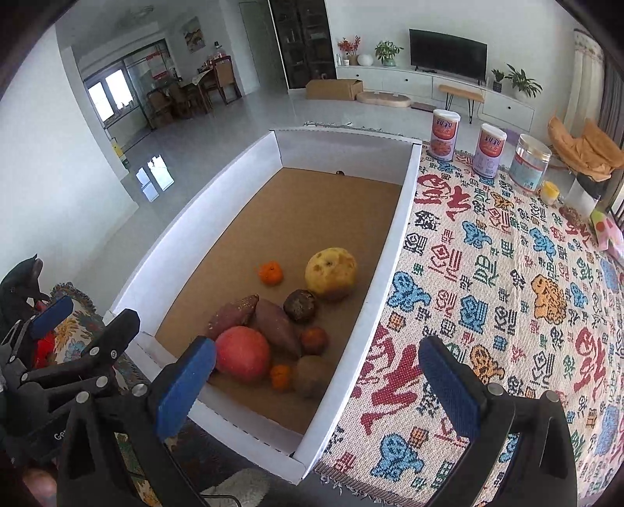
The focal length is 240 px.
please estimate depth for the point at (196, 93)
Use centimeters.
It's 278.8 centimeters away.
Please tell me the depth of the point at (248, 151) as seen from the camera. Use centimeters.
40.0 centimeters or so.
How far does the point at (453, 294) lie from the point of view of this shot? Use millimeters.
That's 292 millimeters.
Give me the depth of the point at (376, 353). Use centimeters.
26.7 centimeters.
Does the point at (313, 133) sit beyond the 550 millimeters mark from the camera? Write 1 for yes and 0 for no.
0
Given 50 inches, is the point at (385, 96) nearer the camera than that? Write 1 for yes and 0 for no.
0
